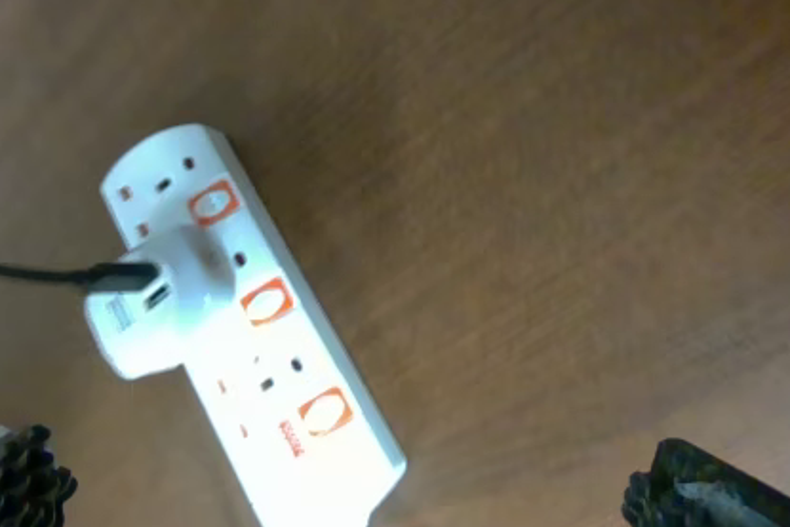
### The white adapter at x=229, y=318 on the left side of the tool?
yes

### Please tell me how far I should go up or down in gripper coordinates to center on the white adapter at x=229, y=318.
down: 3.0 in

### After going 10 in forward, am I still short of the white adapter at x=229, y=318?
no

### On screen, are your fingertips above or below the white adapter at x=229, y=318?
below

